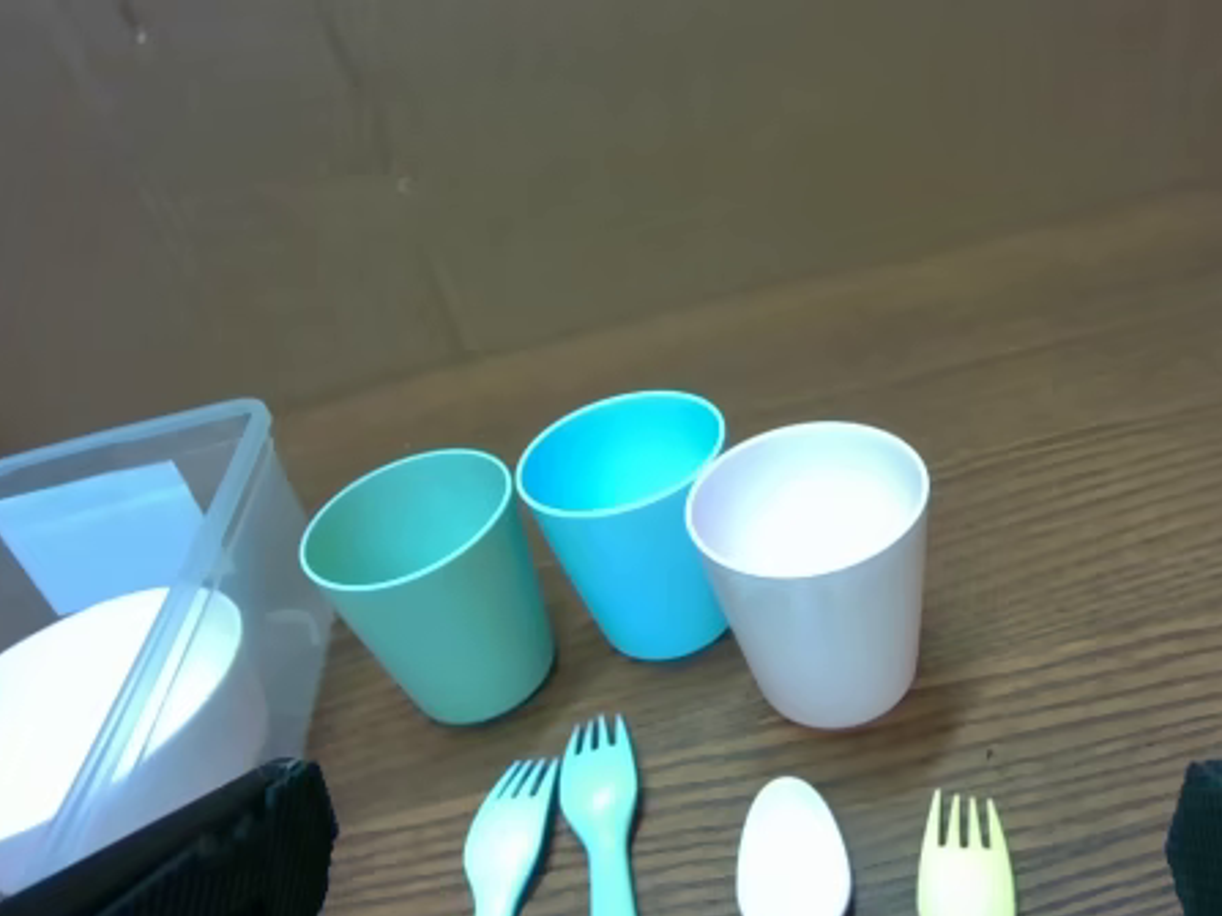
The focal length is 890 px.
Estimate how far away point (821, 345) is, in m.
0.536
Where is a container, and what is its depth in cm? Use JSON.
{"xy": [105, 616], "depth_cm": 36.8}
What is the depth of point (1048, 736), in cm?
28.5
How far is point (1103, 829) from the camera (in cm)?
25.6
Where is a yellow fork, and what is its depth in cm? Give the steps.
Pixel: (969, 911)
Edge pixels: (919, 887), (1012, 887)
Size in the image = 1012 - 919 = 93 px
True size: about 2.5 cm
Depth = focal length * true size / size in the image = 890 * 2.5 / 93 = 23.9 cm
